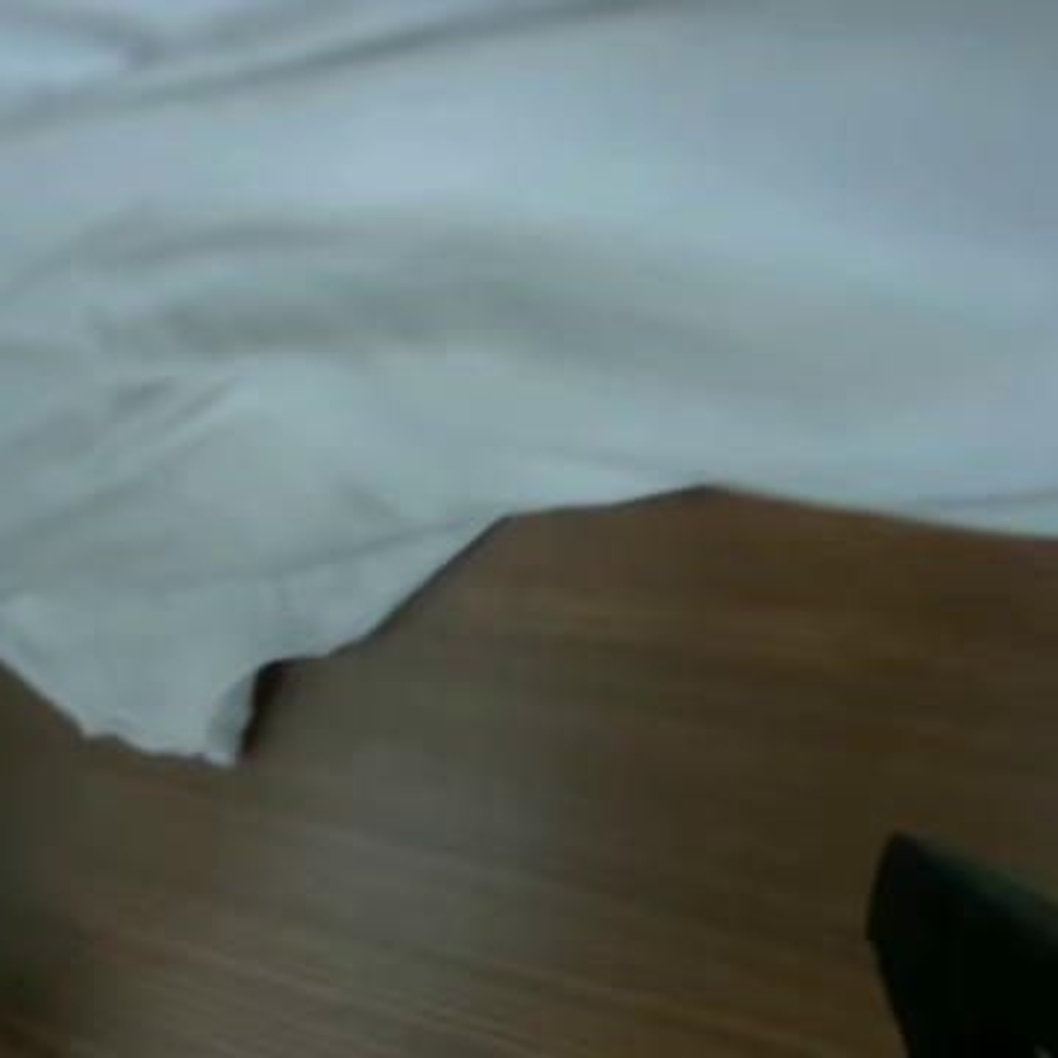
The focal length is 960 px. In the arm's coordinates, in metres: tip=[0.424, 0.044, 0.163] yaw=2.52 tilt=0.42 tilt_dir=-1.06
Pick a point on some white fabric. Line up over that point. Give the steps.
White fabric: at (130, 304)
Where the gripper would land: (692, 506)
Gap right in the picture ≈ -0.182 m
Gap up in the picture ≈ 0.050 m
Picture right, in the arm's axes = (cos(yaw), sin(yaw)) = (cos(2.52), sin(2.52)) = (-0.813, 0.582)
Picture up, in the arm's axes = (-sin(yaw), cos(yaw)) = (-0.582, -0.813)
Move = gap right · picture right + gap up · picture up = -0.182 · (-0.813, 0.582) + 0.050 · (-0.582, -0.813) = (0.119, -0.147) m
Target = tip + move = (0.424, 0.044) + (0.119, -0.147) = (0.543, -0.103) m
Distance to move = √(0.119² + (-0.147)²) = 0.189 m
Lined up before the move (within 0.02 m)? 0.189 ≥ 0.02, so no
